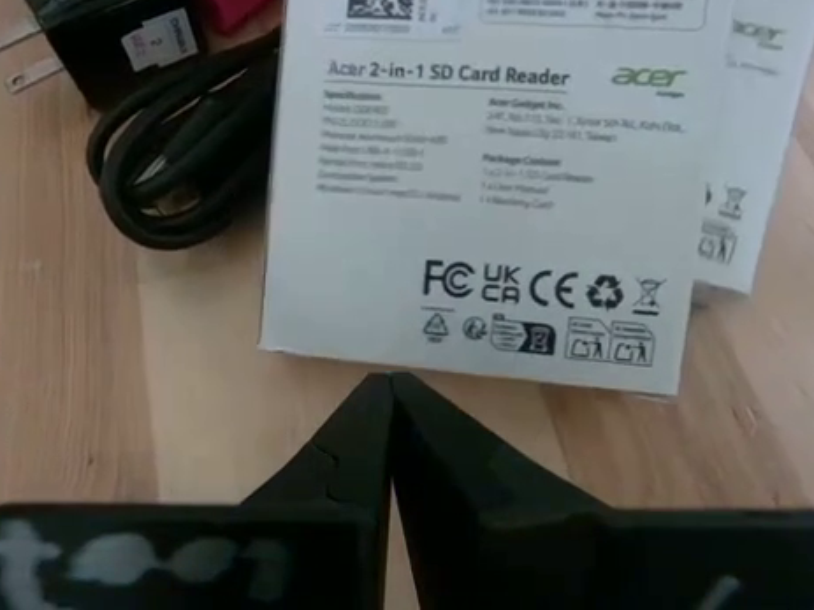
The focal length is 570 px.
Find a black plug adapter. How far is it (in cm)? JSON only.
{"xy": [111, 20], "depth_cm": 13.8}
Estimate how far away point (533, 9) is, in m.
0.104
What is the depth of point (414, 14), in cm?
10.8
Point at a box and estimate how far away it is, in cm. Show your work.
Location: (498, 102)
Endpoints: (276, 140), (700, 187)
Apparent span = sqrt((700 - 276)**2 + (187 - 140)**2) = 427 px
Real span ~ 7.7 cm
Depth = focal length * real span / apparent span = 570 * 7.7 / 427 = 10.3 cm
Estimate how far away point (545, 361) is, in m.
0.099
